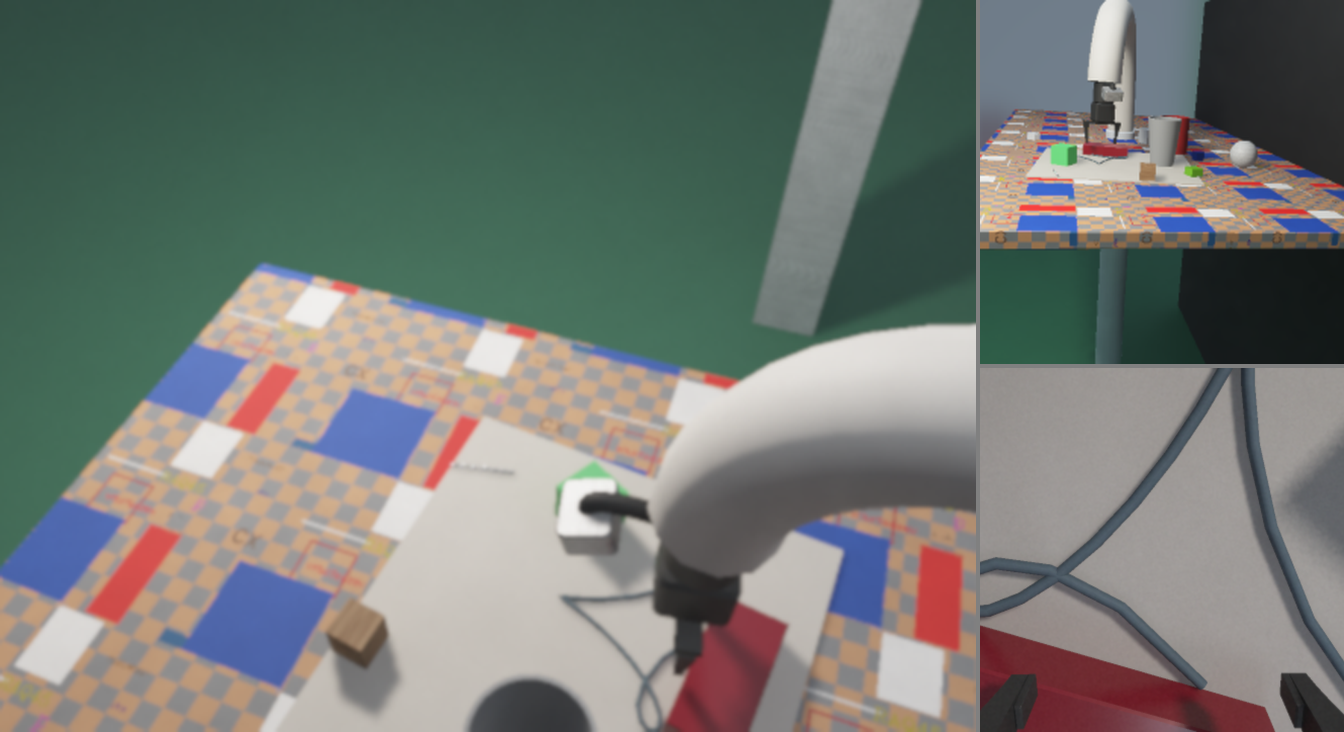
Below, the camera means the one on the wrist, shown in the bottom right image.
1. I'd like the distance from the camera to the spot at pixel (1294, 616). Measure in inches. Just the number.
6.1
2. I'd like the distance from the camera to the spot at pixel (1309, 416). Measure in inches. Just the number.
5.4
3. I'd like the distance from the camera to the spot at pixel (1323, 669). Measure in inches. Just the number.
6.3
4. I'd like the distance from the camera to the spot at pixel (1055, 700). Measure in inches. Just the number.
5.2
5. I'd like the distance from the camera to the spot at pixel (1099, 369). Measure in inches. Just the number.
5.2
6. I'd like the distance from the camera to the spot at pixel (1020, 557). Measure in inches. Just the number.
5.8
